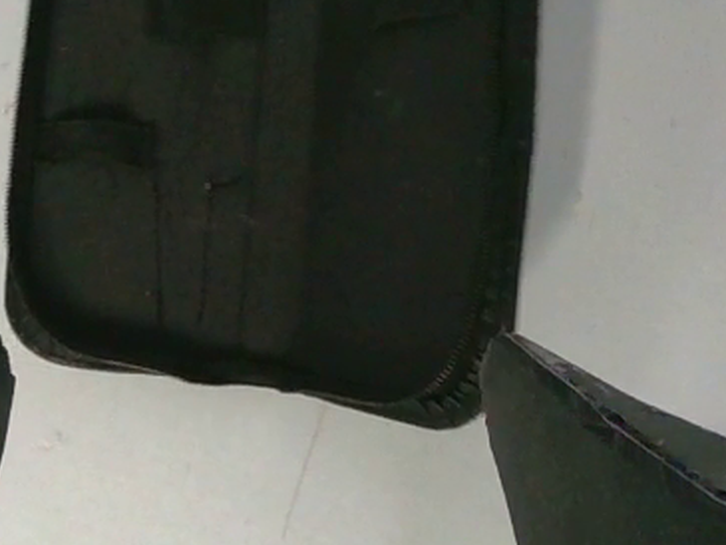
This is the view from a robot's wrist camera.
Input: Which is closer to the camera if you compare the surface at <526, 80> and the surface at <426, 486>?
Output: surface at <526, 80>
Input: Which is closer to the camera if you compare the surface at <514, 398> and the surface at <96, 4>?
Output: surface at <514, 398>
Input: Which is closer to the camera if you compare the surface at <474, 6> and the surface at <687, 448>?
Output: surface at <687, 448>
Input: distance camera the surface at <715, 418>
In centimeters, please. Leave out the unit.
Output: 28.4
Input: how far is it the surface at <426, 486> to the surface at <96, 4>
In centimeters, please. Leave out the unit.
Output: 20.5
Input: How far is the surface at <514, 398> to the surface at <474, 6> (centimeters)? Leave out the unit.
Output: 14.9
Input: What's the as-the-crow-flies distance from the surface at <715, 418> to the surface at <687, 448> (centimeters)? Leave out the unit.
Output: 20.0
